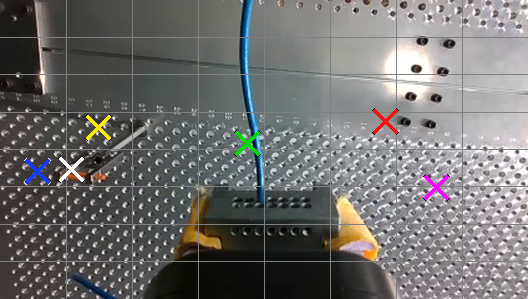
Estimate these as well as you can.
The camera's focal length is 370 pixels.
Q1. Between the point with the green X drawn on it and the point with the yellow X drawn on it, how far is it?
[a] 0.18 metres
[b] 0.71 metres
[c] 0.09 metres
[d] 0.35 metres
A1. [a] 0.18 metres

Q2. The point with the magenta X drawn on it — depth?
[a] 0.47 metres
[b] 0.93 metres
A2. [a] 0.47 metres

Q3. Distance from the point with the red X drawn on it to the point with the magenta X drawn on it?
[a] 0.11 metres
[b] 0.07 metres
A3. [a] 0.11 metres

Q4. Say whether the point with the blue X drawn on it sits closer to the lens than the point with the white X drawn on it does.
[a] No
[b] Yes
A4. [a] No

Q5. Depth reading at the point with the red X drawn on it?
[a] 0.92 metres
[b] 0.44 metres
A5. [b] 0.44 metres

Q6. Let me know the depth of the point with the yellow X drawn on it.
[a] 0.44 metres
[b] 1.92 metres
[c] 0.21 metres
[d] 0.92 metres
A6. [a] 0.44 metres

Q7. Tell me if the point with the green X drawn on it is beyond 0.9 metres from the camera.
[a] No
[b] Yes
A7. [a] No

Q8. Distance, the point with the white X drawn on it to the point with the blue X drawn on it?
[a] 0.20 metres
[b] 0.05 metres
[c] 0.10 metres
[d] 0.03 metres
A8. [a] 0.20 metres

